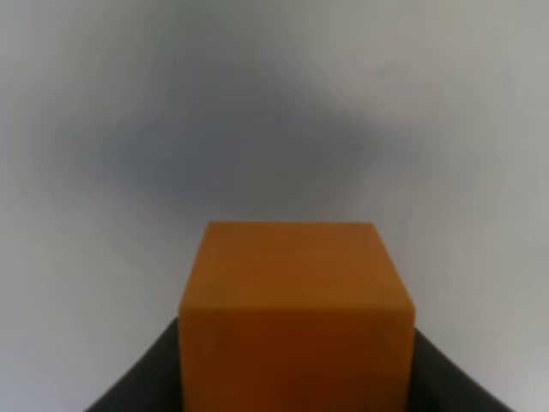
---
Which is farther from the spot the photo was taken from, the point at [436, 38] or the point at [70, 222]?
point at [70, 222]
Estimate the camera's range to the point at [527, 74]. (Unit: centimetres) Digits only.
16.3
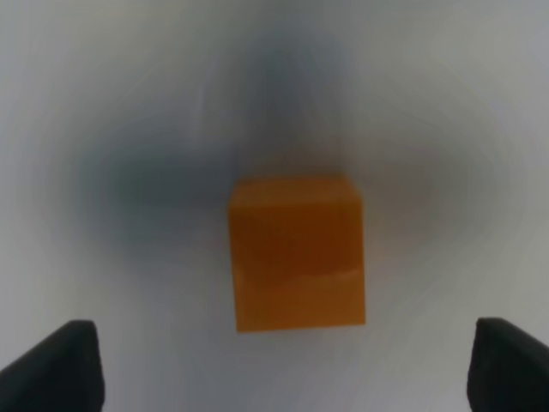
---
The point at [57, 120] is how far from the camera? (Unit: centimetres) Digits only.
15.7
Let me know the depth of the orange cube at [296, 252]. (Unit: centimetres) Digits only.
13.1
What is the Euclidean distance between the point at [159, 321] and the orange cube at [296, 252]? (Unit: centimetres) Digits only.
6.4
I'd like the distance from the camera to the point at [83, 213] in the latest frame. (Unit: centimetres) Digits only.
16.3
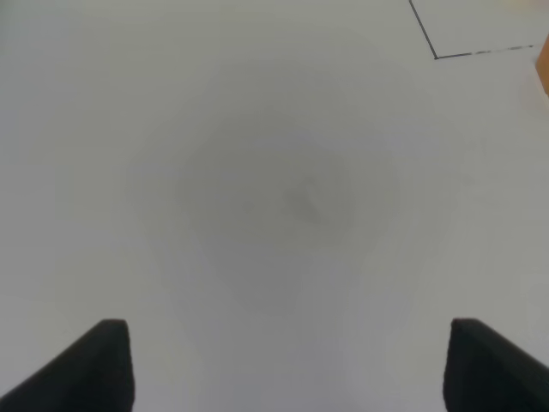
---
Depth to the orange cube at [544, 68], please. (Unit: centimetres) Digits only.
33.0
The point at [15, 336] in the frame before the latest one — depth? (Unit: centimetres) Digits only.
17.1
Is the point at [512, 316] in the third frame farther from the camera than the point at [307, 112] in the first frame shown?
Yes.
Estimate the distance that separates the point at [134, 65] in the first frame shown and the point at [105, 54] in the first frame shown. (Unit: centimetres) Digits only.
1.0
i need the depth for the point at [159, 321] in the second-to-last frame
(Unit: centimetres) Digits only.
17.0
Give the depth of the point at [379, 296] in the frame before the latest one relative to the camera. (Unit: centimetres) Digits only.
16.7
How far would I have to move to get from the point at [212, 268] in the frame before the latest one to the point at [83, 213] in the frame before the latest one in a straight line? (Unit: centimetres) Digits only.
4.4
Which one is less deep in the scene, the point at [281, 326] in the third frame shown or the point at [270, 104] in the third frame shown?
point at [281, 326] in the third frame shown
